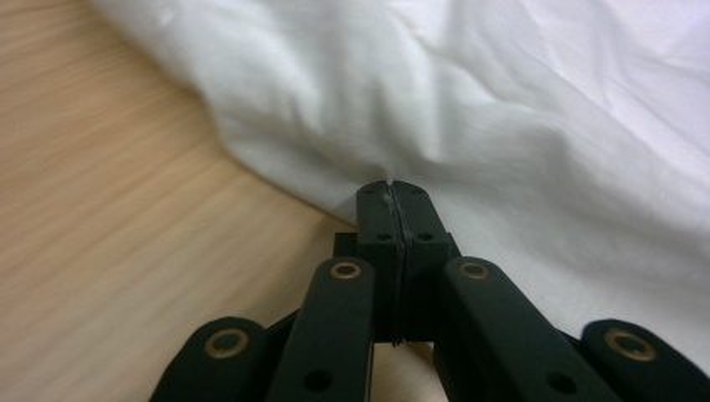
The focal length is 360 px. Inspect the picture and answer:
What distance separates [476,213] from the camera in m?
0.12

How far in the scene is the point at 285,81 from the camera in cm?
11.3

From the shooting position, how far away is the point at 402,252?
3.12 inches

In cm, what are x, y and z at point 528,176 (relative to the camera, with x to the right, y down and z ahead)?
(6.2, -0.9, 12.9)

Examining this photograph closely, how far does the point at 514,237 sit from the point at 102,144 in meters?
0.14

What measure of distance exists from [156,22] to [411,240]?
0.10 metres

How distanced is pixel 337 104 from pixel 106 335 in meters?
0.09

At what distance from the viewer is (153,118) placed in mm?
129

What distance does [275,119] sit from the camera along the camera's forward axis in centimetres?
11.4

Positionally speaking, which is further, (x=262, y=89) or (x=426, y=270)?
(x=262, y=89)

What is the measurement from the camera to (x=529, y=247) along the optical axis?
115 millimetres

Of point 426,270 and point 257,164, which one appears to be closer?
point 426,270

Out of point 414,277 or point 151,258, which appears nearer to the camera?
point 414,277

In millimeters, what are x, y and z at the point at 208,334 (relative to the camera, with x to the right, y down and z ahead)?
(-24, 22, 59)

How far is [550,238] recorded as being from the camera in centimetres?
11.5

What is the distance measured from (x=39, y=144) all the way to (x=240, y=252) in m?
0.07

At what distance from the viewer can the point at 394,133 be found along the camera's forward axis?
11.6cm

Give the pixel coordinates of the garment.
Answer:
[503, 101]
